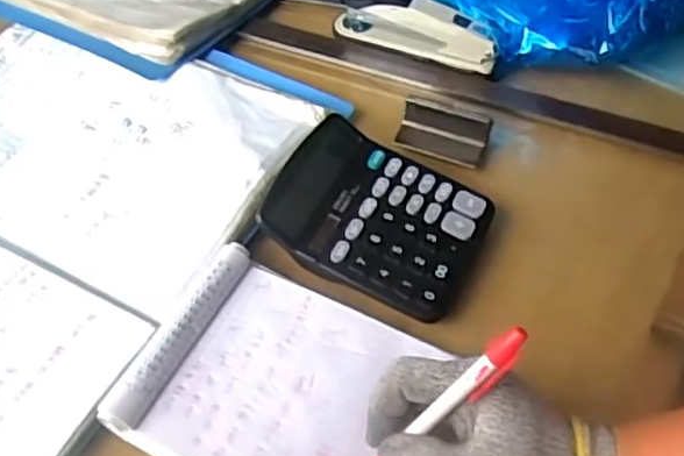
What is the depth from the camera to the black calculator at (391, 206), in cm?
52.0
